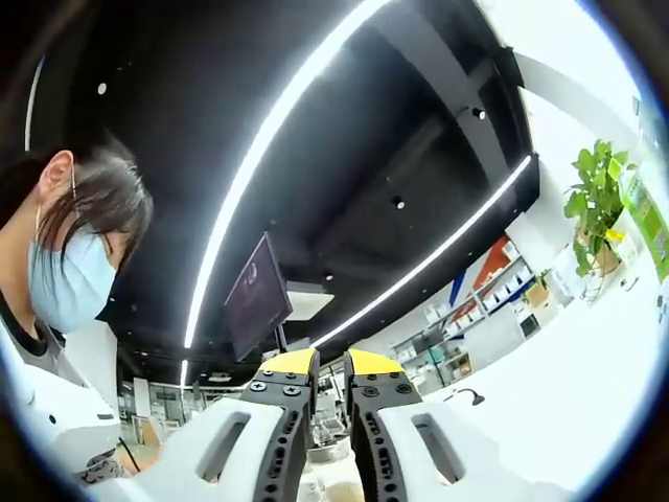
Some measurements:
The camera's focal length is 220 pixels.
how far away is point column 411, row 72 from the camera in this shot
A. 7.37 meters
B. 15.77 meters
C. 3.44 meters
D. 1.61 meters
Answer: D
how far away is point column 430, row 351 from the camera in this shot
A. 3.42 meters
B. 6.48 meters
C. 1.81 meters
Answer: A
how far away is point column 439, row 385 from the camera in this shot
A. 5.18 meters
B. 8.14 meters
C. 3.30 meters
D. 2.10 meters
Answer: C
